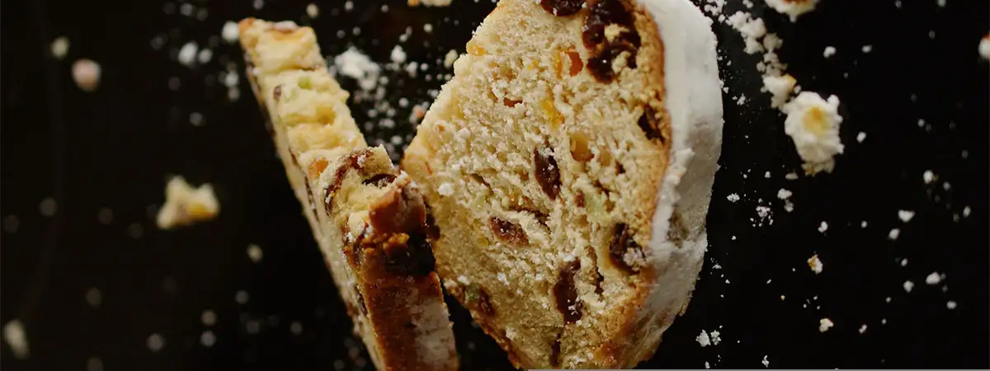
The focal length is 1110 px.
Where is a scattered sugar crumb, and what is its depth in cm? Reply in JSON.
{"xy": [815, 129], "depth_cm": 26.5}
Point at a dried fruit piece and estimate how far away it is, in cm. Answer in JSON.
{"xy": [568, 292], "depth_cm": 26.0}
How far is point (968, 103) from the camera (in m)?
0.255
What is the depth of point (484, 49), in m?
0.263
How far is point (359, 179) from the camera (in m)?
0.251
